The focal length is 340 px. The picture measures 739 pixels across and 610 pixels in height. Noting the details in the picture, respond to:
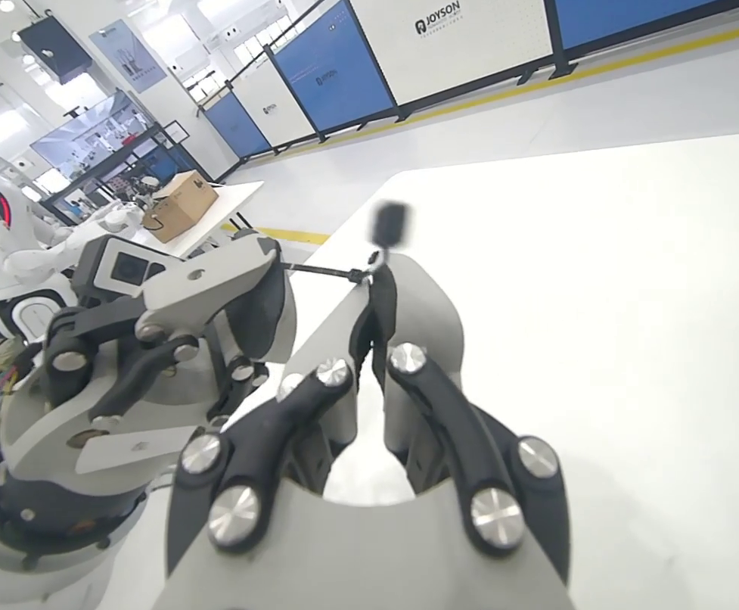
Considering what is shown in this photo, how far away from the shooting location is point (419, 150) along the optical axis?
232.3cm

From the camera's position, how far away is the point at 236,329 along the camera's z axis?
14.7 cm

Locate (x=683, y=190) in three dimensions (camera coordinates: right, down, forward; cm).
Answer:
(30.9, -11.3, 29.8)

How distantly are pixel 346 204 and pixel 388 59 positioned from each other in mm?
1326

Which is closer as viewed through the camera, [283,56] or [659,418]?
[659,418]

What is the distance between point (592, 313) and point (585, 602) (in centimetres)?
19.5

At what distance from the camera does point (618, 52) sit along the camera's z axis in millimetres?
1731

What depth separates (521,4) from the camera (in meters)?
1.80

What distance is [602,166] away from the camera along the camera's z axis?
1.221ft

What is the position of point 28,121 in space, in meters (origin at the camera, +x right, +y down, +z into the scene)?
(-3.785, -2.077, 3.889)

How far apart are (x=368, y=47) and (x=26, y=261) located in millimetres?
2755

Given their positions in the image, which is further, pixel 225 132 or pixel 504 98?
pixel 225 132

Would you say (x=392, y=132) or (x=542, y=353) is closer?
(x=542, y=353)

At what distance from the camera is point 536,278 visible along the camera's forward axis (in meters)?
0.34

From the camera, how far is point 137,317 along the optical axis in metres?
0.13

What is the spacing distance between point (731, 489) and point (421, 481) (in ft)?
0.72

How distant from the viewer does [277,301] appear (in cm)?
13.5
